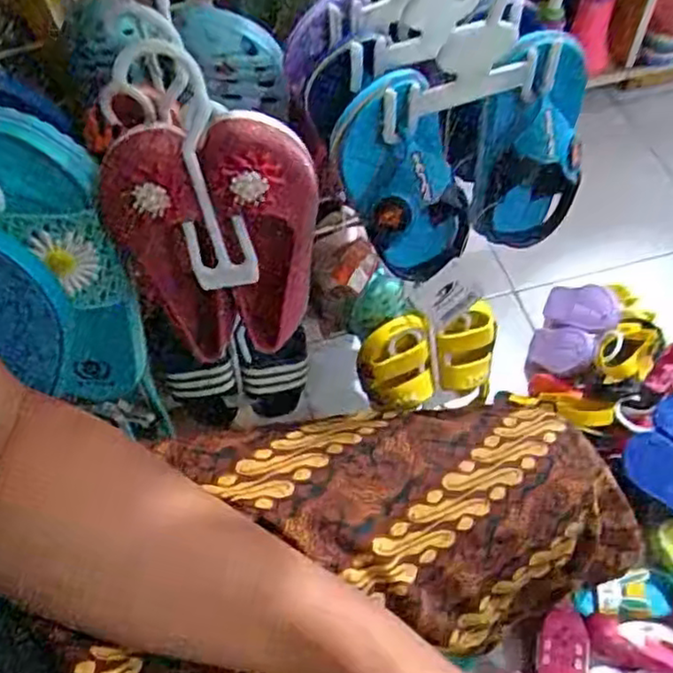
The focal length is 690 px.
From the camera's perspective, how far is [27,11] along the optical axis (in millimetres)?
473

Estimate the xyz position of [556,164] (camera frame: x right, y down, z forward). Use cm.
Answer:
(13.7, -10.7, 43.0)

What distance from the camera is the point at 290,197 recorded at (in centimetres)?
40.0

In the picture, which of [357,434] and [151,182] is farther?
[357,434]

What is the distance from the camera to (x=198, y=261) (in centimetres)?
43.9

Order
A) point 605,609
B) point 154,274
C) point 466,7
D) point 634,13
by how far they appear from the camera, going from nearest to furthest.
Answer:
point 466,7, point 154,274, point 605,609, point 634,13

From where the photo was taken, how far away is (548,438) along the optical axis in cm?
47.8

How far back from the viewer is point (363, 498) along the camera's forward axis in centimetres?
42.0

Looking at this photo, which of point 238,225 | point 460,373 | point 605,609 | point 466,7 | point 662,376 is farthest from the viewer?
point 662,376

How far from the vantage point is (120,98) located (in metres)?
0.427

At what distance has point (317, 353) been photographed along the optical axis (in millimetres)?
1145

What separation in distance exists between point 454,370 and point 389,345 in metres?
0.078

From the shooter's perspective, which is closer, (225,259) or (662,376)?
(225,259)

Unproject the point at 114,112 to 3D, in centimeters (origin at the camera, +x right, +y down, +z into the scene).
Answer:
(-13.9, -14.1, 43.5)

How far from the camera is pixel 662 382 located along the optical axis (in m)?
1.000

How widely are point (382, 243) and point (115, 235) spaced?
17.0 centimetres

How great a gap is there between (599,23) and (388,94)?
1.191 m

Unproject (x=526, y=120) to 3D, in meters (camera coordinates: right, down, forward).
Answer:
(0.115, -0.131, 0.420)

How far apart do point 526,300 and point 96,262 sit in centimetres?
96.3

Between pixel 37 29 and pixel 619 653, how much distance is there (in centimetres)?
89.3

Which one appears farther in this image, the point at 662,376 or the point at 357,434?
the point at 662,376

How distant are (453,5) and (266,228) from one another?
0.528 feet

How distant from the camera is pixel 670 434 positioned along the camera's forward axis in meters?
0.926
